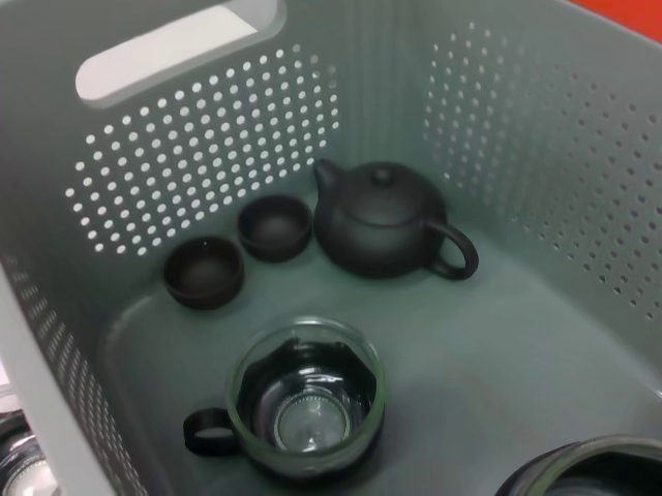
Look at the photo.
[request] what depth is the point at (636, 193) at
Roughly is fine.
[reply] 306 mm
[request] Next: the point at (155, 75) or the point at (233, 309), which is closer to the camera?
[reply] the point at (155, 75)
[request] Estimate the real-world distance between the point at (233, 309) and the point at (636, 193). Roughly is fine.
[reply] 233 mm
[request] Camera-to-point at (375, 129) range? Roughly is fine.
[reply] 427 mm
[request] The point at (82, 300) to the point at (375, 129), how far? Roughly is fine.
[reply] 215 mm
[request] What's the distance to the point at (82, 300) from the camera position? Roughly is fine.
[reply] 356 mm
